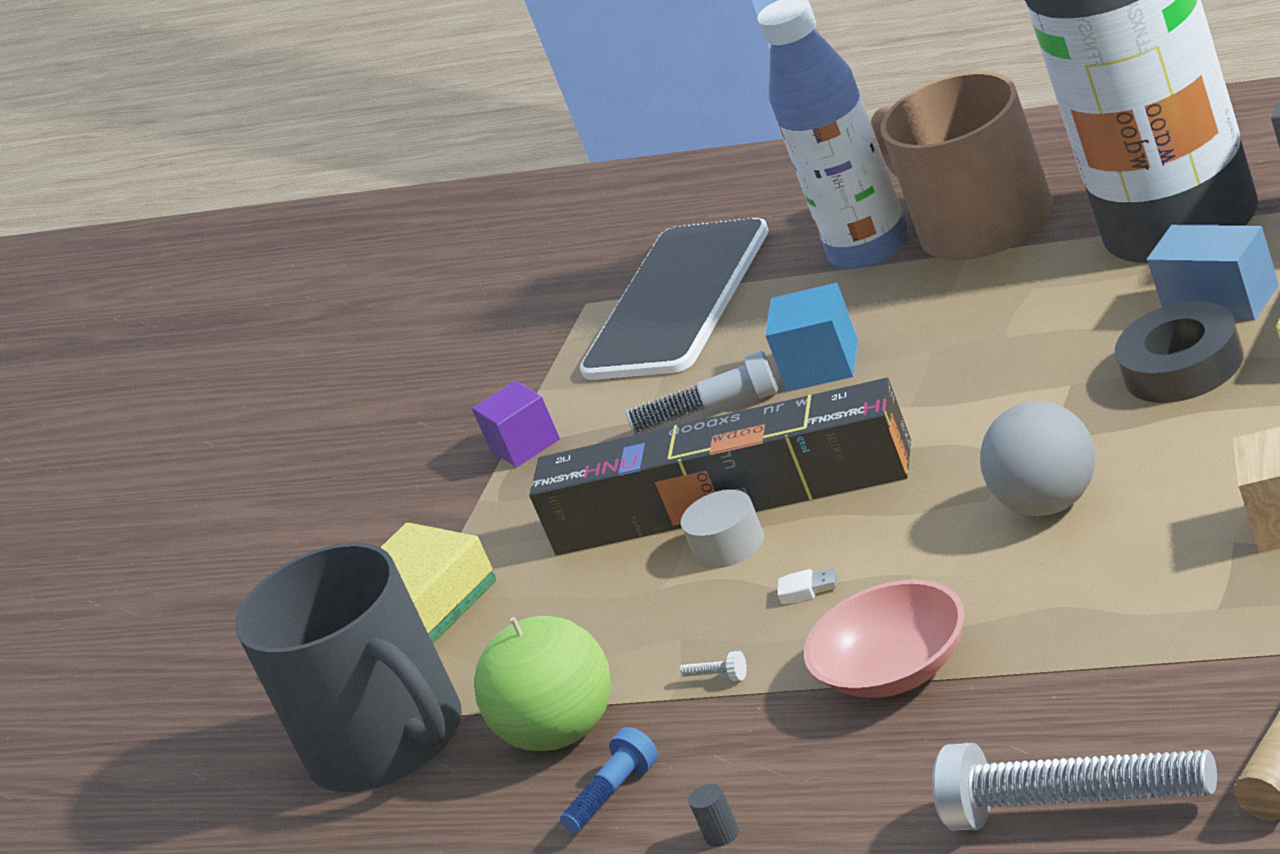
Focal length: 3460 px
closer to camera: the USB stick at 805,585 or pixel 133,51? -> The USB stick at 805,585.
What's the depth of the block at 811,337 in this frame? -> 1.88 metres.
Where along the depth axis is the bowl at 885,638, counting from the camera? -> 1.67 metres.
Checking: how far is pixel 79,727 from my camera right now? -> 1.87 metres.
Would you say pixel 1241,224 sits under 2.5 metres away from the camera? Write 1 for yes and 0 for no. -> 1
